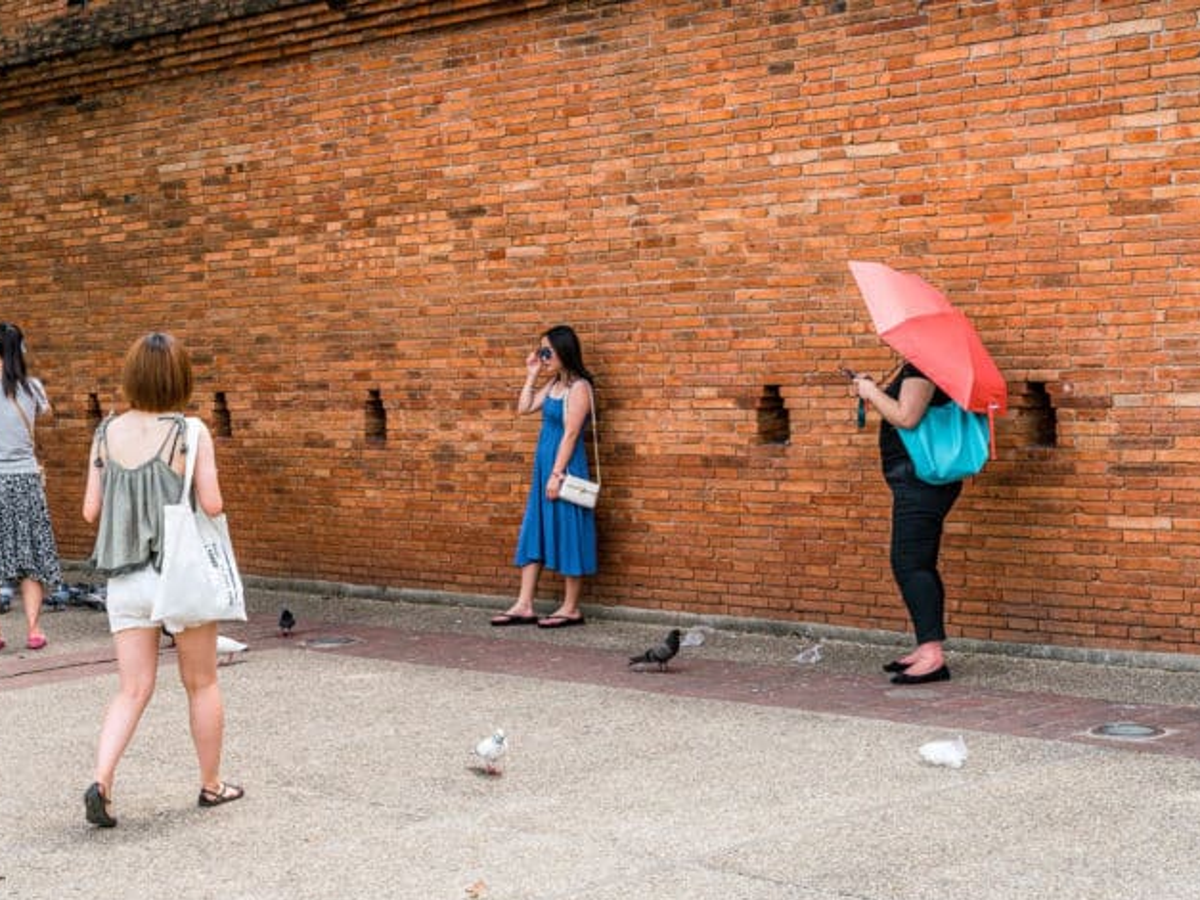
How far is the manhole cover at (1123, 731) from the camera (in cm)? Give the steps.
Edges: (1089, 731), (1165, 731)
True size ≈ 33.5 cm
Size in the image = 1165 − 1089 = 76 px
Focal length ≈ 1900 px
Depth = focal length × true size / size in the image = 1900 × 33.5 / 76 = 837.5 cm
